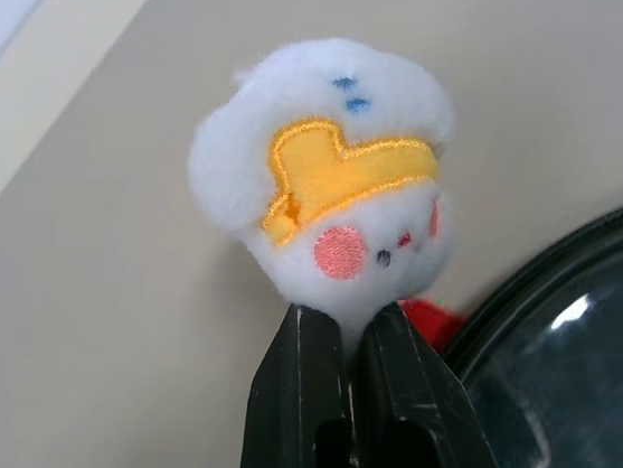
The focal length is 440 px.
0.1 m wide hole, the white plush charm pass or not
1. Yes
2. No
1
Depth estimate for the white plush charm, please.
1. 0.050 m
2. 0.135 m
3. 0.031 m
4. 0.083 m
4
